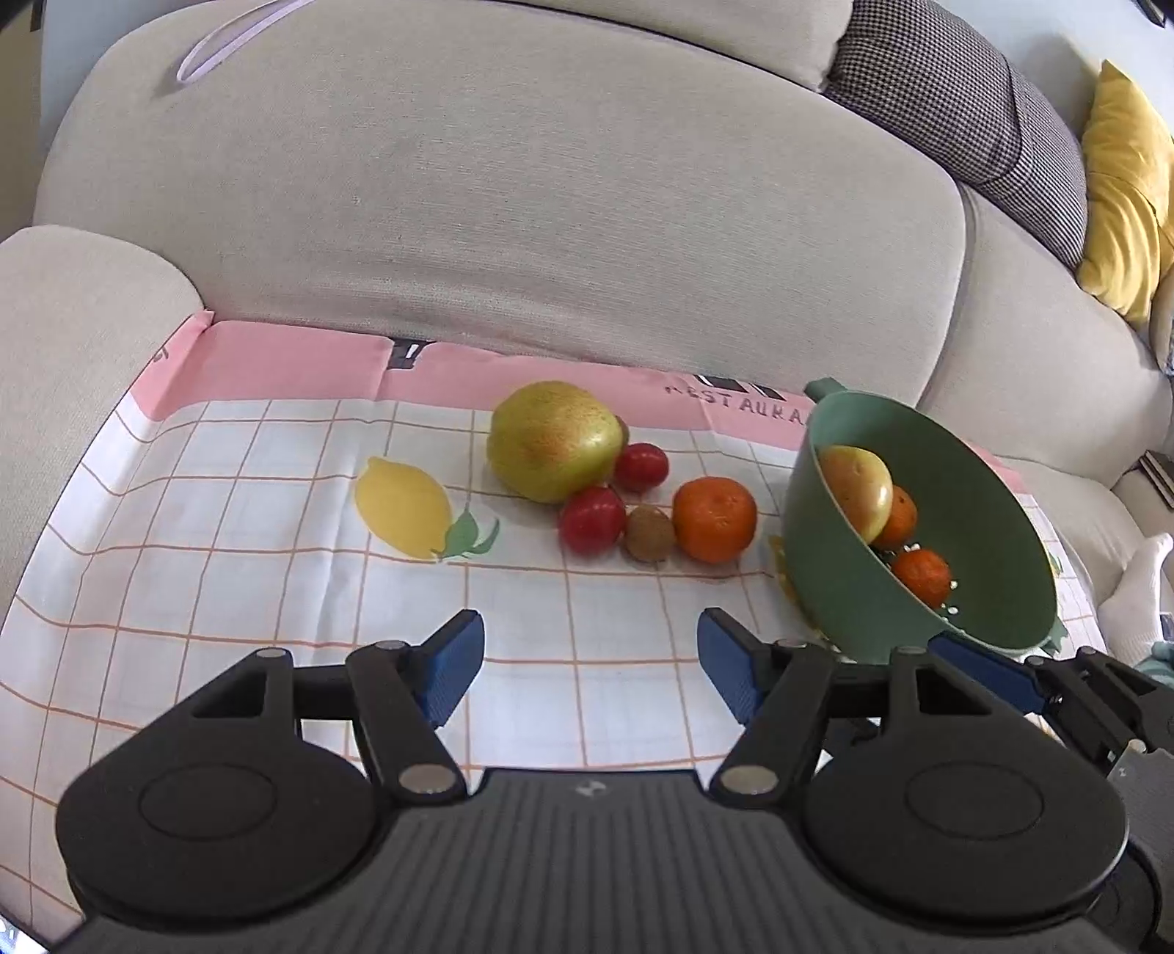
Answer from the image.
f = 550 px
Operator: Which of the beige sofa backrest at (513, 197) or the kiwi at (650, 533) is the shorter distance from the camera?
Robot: kiwi
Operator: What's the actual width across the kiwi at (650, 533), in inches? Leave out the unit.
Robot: 1.0
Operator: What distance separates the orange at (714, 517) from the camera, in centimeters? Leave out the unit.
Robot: 26.8
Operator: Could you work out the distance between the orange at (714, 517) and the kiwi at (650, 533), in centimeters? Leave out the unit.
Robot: 3.3
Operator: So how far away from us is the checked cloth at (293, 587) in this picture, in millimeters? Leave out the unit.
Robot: 219
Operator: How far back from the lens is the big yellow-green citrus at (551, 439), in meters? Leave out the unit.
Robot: 0.259
